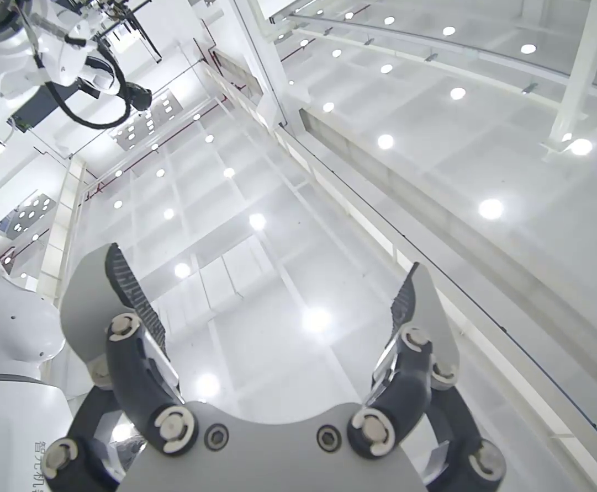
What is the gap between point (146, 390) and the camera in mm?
63

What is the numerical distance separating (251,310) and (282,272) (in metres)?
1.061

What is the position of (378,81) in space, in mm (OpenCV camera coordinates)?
(1751, -3609, 5951)

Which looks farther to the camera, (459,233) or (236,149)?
(236,149)

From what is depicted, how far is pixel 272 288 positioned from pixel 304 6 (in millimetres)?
6761

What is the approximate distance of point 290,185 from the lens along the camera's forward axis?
6.867 meters

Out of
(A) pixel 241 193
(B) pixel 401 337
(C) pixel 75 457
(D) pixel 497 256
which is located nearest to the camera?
(C) pixel 75 457

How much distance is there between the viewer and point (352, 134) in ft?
19.091

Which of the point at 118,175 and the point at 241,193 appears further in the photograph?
the point at 118,175

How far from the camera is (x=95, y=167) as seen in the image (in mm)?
9164

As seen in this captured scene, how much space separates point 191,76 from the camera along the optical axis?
8613 mm

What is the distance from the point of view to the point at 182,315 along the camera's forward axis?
590.7 cm

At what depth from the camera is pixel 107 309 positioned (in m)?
0.078

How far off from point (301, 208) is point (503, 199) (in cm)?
385.2

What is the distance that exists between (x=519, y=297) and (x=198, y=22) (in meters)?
9.999

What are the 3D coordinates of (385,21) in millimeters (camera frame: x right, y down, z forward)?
(1875, -4807, 5721)

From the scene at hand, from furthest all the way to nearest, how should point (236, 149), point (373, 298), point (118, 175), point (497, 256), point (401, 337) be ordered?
point (118, 175), point (236, 149), point (373, 298), point (497, 256), point (401, 337)

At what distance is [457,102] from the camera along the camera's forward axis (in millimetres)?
4858

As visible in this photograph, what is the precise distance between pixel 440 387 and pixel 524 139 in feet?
17.797

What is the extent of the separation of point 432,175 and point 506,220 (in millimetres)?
1353

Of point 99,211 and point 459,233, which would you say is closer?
point 459,233

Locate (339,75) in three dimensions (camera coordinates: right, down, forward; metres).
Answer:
(1.038, -4.283, 6.743)

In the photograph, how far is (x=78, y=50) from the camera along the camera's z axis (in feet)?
0.877
